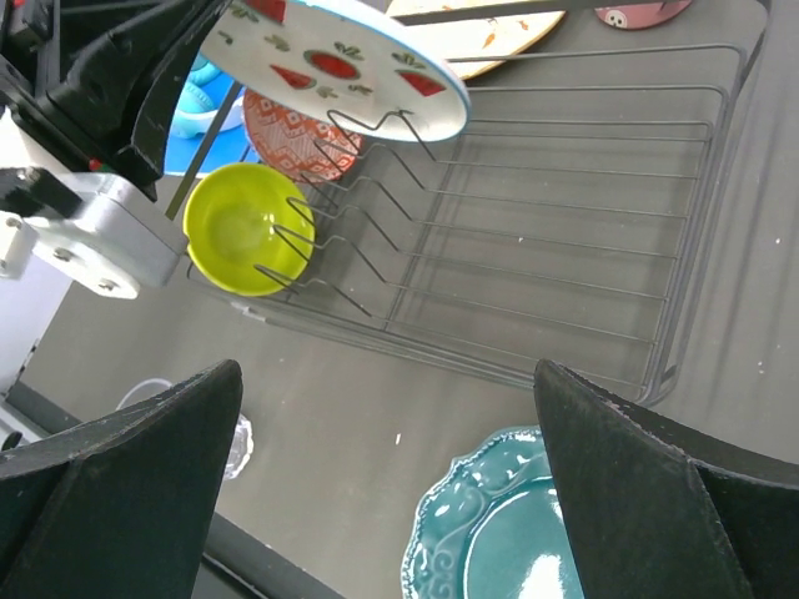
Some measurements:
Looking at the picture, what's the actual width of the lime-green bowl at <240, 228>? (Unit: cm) 11.0cm
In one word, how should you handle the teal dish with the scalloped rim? Gently
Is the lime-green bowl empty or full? The lime-green bowl is empty.
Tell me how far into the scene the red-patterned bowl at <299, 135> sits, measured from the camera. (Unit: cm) 45.4cm
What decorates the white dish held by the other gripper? Red fruit-like shapes and green leaves
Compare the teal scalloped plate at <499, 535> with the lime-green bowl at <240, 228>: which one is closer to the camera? The teal scalloped plate
